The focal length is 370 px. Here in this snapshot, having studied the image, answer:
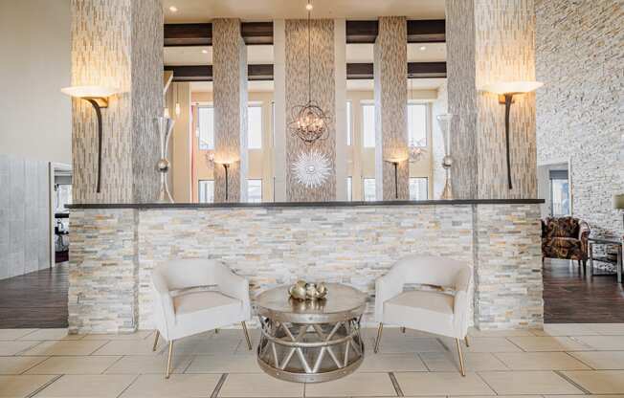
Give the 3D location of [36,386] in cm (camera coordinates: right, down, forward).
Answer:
(-182, 124, 242)

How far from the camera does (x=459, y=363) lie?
2578 mm

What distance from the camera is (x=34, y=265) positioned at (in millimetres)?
6664

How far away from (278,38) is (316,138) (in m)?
2.14

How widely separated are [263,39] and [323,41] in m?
1.40

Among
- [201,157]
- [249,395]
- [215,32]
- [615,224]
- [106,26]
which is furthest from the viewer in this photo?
[201,157]

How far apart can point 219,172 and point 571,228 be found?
6.59 m

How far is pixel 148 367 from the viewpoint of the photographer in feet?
8.82

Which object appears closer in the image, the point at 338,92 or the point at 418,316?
the point at 418,316

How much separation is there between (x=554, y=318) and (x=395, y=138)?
452 cm

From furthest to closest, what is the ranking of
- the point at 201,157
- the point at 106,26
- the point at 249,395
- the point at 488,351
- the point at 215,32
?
the point at 201,157 > the point at 215,32 > the point at 106,26 > the point at 488,351 > the point at 249,395

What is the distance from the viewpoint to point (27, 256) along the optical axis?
6516mm

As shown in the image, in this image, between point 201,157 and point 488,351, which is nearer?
point 488,351

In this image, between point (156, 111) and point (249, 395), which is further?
point (156, 111)

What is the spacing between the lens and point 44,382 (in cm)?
249

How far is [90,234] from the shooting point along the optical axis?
11.1 ft

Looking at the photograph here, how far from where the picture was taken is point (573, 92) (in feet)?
21.8

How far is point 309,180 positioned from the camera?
709 centimetres

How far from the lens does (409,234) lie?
348 cm

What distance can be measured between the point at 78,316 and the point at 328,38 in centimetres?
628

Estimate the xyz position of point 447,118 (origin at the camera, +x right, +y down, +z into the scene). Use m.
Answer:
(1.41, -0.84, 3.83)

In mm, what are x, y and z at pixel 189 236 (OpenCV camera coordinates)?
(-1172, 360, 3494)

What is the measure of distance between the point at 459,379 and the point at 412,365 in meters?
0.33
